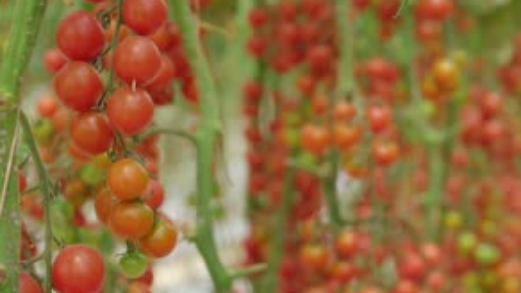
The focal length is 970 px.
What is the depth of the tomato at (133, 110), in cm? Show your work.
Endpoints: (129, 85), (129, 135)
Real size ≈ 2.8 cm
Size in the image = 135 - 85 = 50 px
Distance from the camera = focal length * real size / size in the image = 970 * 2.8 / 50 = 54.3 cm
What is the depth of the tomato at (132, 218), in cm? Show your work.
Endpoints: (109, 220), (154, 220)
Real size ≈ 2.6 cm
Size in the image = 154 - 109 = 45 px
Distance from the camera = focal length * real size / size in the image = 970 * 2.6 / 45 = 56.0 cm
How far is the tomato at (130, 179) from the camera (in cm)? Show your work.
Endpoints: (128, 157), (128, 201)
Real size ≈ 2.4 cm
Size in the image = 201 - 157 = 44 px
Distance from the camera = focal length * real size / size in the image = 970 * 2.4 / 44 = 52.9 cm
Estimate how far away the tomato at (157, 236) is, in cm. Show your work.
Endpoints: (171, 220), (147, 256)
Real size ≈ 2.6 cm
Size in the image = sqrt((171 - 147)^2 + (256 - 220)^2) = 43 px
Distance from the camera = focal length * real size / size in the image = 970 * 2.6 / 43 = 58.7 cm
